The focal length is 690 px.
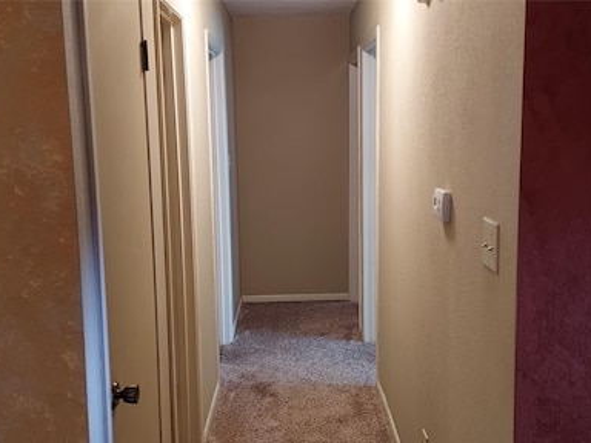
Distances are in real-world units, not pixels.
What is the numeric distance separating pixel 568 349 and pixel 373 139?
2.90 m

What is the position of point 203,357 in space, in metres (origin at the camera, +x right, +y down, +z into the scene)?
(-0.39, 0.58, 2.97)

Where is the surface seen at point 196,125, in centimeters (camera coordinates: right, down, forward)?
(-41, -40, 290)

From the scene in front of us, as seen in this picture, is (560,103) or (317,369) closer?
(560,103)

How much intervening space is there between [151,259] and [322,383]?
1889 millimetres

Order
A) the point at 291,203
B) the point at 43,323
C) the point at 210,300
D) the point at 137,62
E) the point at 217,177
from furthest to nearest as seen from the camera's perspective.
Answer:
the point at 291,203, the point at 217,177, the point at 210,300, the point at 137,62, the point at 43,323

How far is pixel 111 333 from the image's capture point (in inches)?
57.2

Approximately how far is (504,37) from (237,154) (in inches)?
147

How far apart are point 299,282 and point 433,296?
10.5 ft

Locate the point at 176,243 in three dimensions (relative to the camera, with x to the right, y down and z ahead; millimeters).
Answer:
(-437, 82, 2547)

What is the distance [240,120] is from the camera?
193 inches

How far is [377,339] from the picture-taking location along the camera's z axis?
3.43m

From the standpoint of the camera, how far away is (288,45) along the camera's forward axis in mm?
4797

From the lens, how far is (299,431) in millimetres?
3057

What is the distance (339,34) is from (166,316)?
307 centimetres

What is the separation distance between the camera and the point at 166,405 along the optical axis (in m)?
2.18

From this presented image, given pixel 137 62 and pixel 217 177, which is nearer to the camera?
pixel 137 62

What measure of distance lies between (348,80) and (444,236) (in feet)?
10.2

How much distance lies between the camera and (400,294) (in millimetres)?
2682

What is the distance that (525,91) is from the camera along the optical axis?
121 centimetres

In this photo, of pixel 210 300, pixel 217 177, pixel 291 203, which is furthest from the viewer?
pixel 291 203

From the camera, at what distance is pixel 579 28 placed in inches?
46.9
